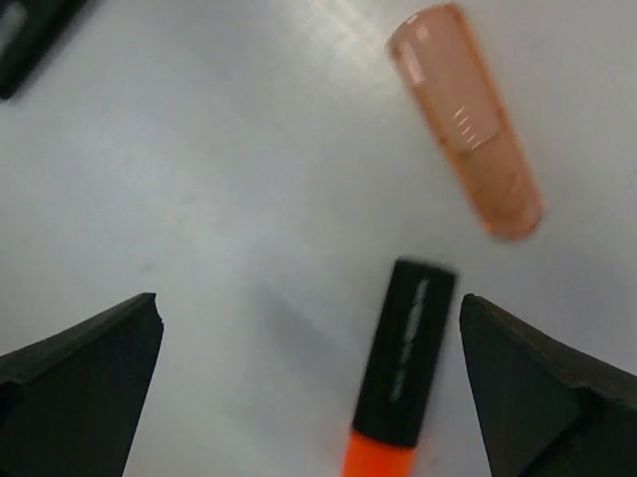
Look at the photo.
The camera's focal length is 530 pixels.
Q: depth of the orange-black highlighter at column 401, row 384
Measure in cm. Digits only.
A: 20.1
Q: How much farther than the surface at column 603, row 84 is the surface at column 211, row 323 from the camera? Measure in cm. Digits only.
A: 4.5
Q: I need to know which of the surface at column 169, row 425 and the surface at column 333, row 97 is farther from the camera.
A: surface at column 169, row 425
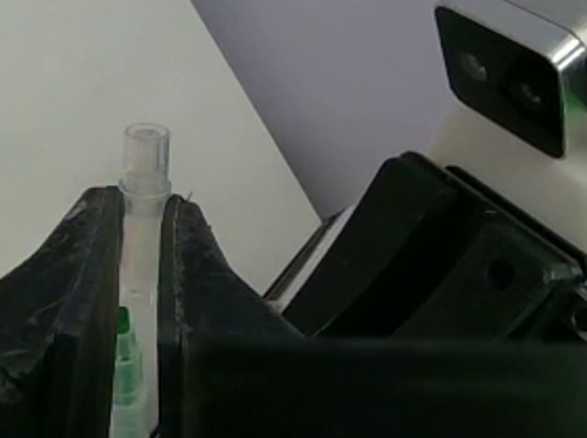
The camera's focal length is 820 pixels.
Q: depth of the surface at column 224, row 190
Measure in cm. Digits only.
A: 67.6
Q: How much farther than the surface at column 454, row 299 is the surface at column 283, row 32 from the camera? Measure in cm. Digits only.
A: 54.0
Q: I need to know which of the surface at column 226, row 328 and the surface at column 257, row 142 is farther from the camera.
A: surface at column 257, row 142
